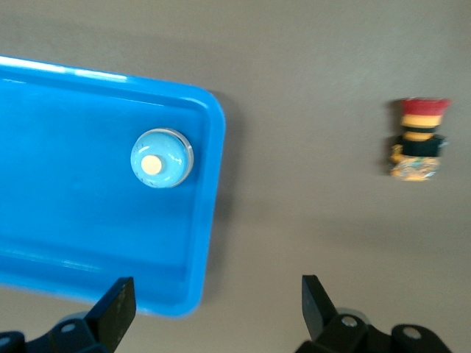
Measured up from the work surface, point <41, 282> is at 2.2 centimeters.
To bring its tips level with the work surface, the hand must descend 16.2 centimeters.
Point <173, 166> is 3.6 centimeters above the work surface.
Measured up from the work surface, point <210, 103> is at 3.2 centimeters.
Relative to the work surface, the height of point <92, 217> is 0.0 centimeters.
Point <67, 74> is 3.3 centimeters above the work surface.
